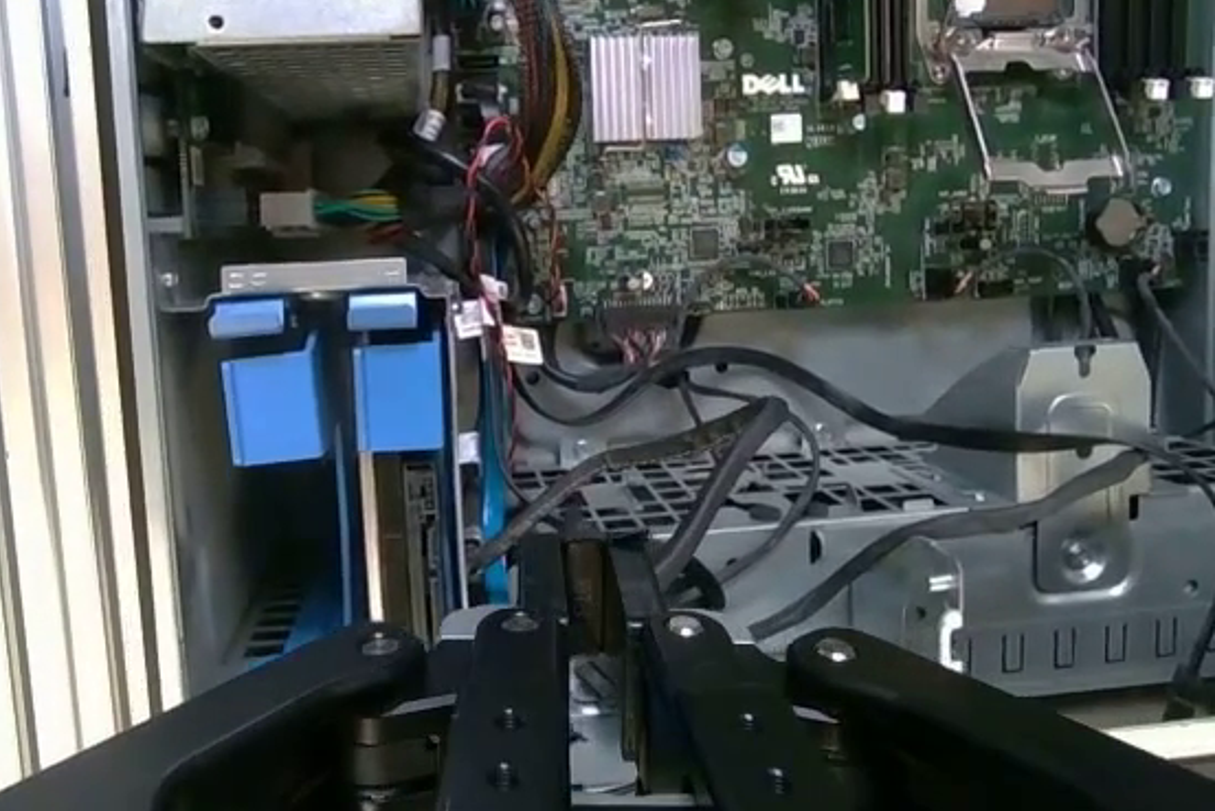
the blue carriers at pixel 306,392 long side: 4.0 cm
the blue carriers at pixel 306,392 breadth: 2.3 cm
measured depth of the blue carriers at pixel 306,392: 21.0 cm
